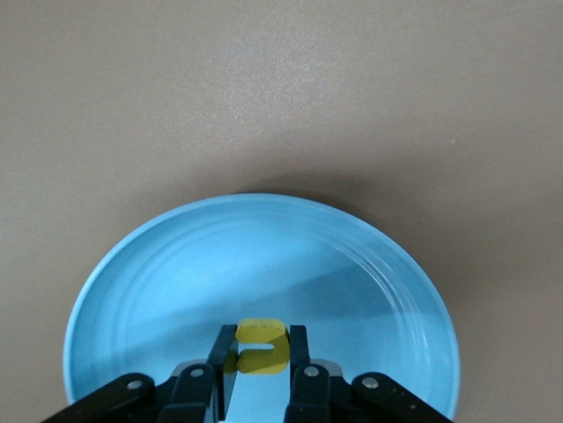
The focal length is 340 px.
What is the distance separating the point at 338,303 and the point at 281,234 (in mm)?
49

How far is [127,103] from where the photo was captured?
16.8cm

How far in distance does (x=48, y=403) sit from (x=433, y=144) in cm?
26.3

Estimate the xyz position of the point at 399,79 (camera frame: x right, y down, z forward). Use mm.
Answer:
(56, -63, 163)

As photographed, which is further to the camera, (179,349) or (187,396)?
(179,349)

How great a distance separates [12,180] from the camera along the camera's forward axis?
0.176m

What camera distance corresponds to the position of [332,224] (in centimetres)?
15.9

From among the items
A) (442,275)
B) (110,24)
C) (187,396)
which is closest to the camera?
(187,396)

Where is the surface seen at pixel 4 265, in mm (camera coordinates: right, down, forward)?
(-151, 29, 186)

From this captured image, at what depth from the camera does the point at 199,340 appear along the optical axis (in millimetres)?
187

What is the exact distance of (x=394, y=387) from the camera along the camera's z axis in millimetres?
106

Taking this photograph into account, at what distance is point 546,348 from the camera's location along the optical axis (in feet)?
0.623

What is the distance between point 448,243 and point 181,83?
15.8cm

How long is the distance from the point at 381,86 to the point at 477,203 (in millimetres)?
77

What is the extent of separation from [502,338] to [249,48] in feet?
0.673

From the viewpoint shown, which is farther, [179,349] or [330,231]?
[179,349]

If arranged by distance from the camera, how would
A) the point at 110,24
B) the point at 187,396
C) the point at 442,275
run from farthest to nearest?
1. the point at 442,275
2. the point at 110,24
3. the point at 187,396

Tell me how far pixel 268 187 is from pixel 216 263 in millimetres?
47

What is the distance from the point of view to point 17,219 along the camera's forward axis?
0.180 metres

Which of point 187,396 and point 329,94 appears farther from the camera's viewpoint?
point 329,94

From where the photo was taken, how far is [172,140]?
171 millimetres

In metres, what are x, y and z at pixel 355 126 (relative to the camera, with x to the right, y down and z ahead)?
(0.036, -0.041, 0.168)

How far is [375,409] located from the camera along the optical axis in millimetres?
98
